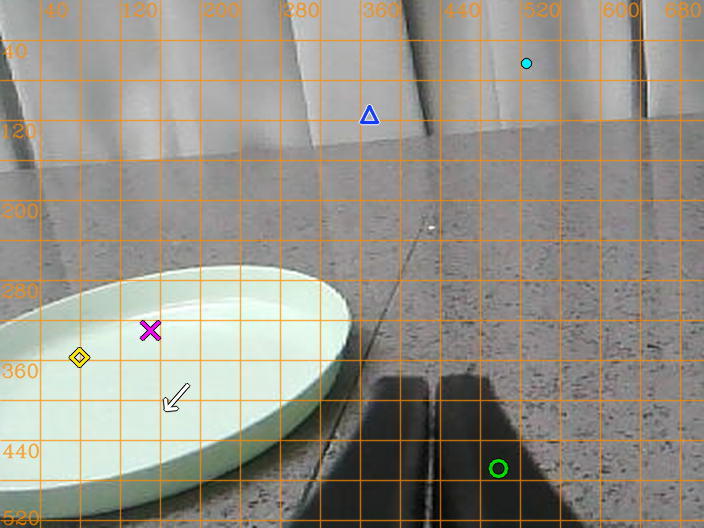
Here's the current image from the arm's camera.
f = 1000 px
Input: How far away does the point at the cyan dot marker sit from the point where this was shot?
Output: approximately 74.8 centimetres
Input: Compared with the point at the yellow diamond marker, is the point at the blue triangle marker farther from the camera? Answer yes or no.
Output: yes
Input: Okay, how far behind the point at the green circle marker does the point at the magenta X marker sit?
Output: approximately 41.4 centimetres
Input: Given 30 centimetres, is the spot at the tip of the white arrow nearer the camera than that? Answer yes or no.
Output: no
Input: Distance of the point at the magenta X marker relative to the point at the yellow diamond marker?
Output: approximately 3.6 centimetres
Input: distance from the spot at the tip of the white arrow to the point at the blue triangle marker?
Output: approximately 40.7 centimetres
